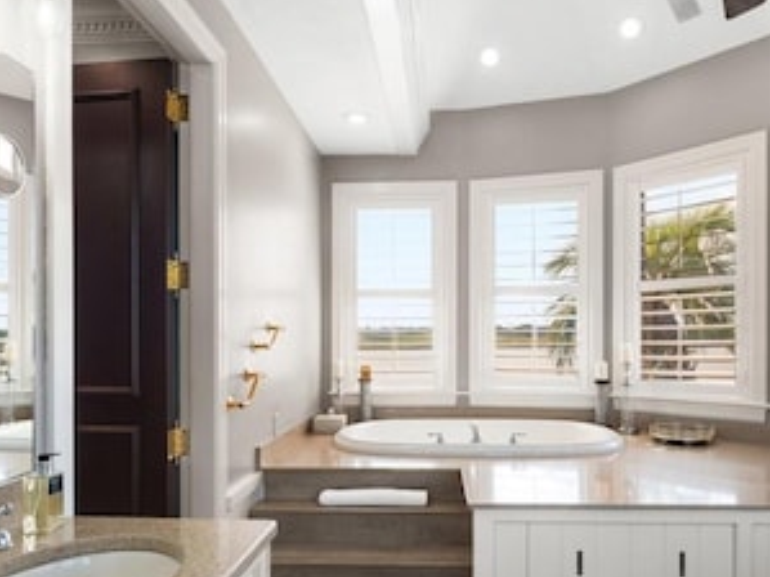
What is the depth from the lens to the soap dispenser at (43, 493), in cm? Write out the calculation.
Edges: (43, 454), (43, 533)
Real span across the line of sight ≈ 16.8 cm
Span in the image = 533 - 454 = 79 px
Focal length ≈ 640 px
Distance from the camera = focal length · real span / span in the image = 640 · 16.8 / 79 = 136.1 cm
